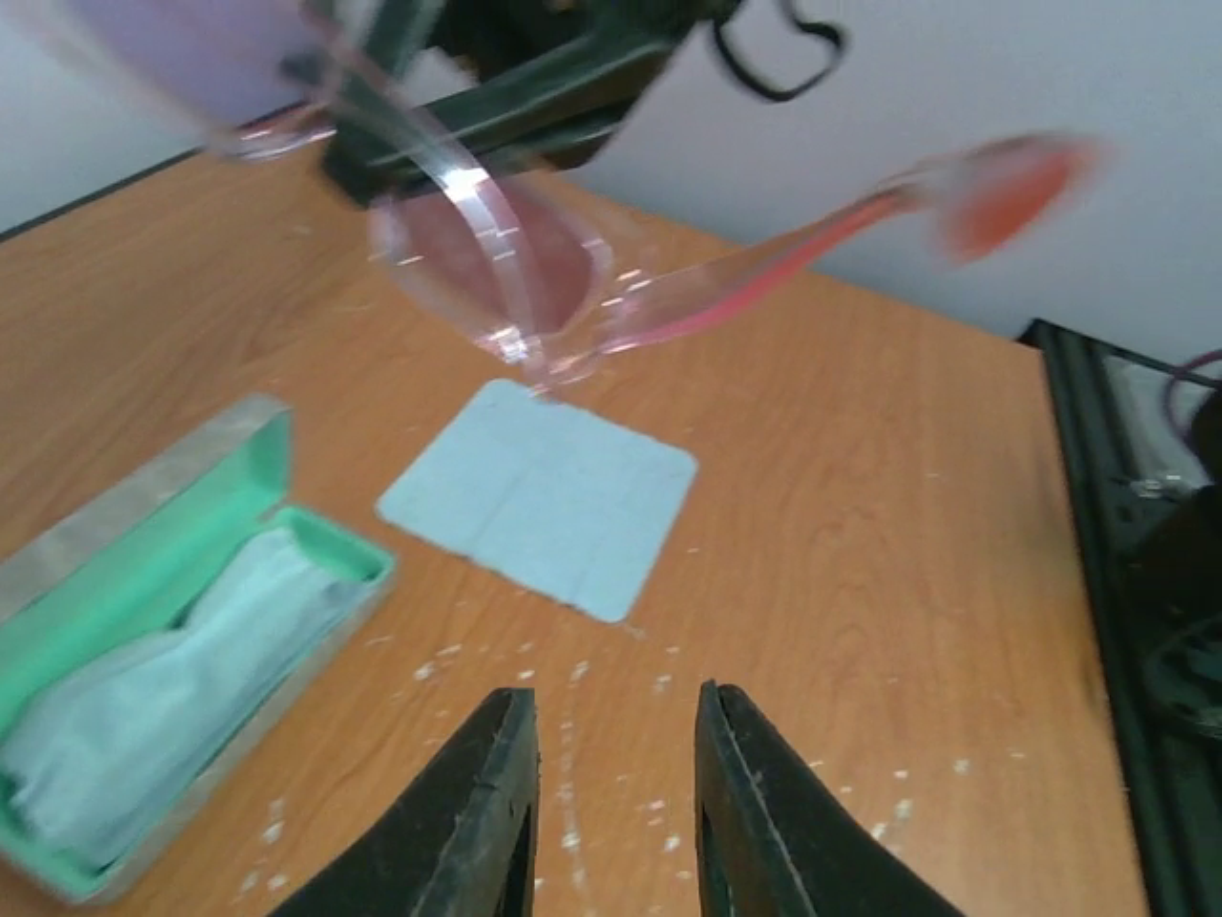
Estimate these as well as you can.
**Question:** From this vantage point, how far off is the case?
**Answer:** 25.9 centimetres

**Question:** Does the pale blue square cloth measure wider than 20 centimetres across? Reply YES or NO.
**Answer:** NO

**Question:** Can you tell how far the pale blue square cloth is from the camera?
**Answer:** 41.0 centimetres

